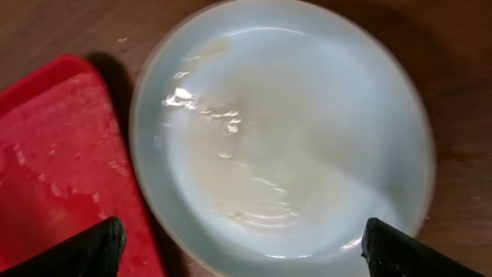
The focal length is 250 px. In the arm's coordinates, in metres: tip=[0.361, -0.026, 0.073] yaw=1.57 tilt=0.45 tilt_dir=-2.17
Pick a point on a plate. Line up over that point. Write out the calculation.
Plate: at (280, 145)
Where the gripper would land: (289, 168)
Offset right in the picture ~ -0.007 m
Offset up in the picture ~ 0.016 m
Picture right, in the arm's axes = (cos(yaw), sin(yaw)) = (cos(1.57), sin(1.57)) = (0.001, 1.000)
Picture up, in the arm's axes = (-sin(yaw), cos(yaw)) = (-1.000, 0.001)
Move = offset right * picture right + offset up * picture up = -0.007 * (0.001, 1.000) + 0.016 * (-1.000, 0.001) = (-0.016, -0.007) m
Goal = tip + move = (0.361, -0.026) + (-0.016, -0.007) = (0.345, -0.033) m
Length of the move = sqrt((-0.016)**2 + (-0.007)**2) = 0.017 m
Lined up already (within 0.02 m)? 0.017 < 0.02, so yes
